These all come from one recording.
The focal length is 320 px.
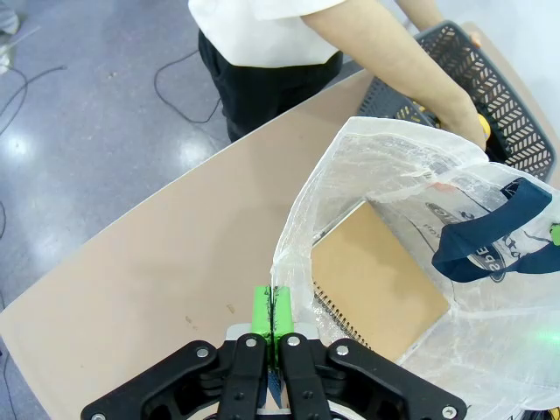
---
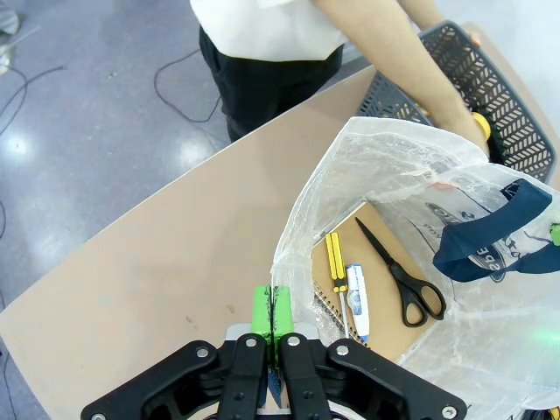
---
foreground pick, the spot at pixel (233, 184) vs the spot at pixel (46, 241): The spot at pixel (233, 184).
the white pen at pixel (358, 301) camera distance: 39cm.
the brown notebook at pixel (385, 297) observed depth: 42cm.
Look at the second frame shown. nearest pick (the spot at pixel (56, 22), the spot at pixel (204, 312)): The spot at pixel (204, 312).
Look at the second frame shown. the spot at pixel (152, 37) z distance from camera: 141cm.
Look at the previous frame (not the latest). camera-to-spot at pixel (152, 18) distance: 143cm.
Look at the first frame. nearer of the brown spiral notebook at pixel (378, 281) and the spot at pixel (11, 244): The brown spiral notebook at pixel (378, 281).
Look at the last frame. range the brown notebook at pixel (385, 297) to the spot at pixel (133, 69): 154cm.
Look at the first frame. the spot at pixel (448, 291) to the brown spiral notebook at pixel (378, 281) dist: 11cm.
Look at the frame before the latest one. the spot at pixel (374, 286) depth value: 41cm.
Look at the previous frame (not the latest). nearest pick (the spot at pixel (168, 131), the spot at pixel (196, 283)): The spot at pixel (196, 283).
